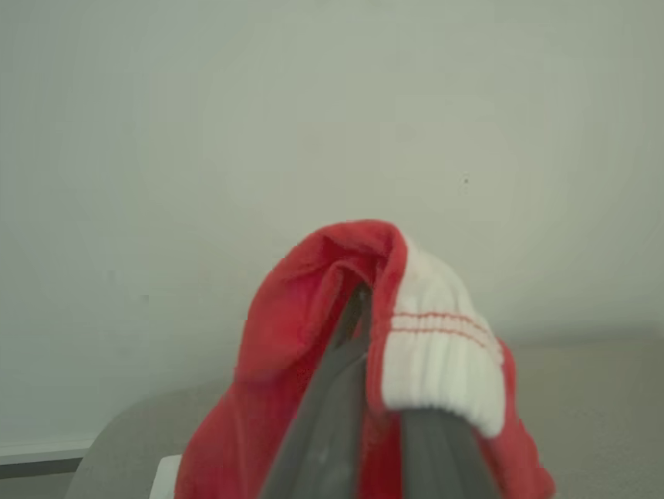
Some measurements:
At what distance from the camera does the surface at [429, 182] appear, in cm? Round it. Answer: 44 cm.
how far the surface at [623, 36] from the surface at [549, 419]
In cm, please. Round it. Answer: 42 cm.
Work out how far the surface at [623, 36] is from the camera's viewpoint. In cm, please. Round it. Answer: 36 cm.
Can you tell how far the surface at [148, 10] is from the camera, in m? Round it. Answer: 0.34 m.
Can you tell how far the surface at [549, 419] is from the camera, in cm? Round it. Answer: 36 cm.
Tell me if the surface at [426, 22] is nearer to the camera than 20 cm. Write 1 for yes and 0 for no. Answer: 0
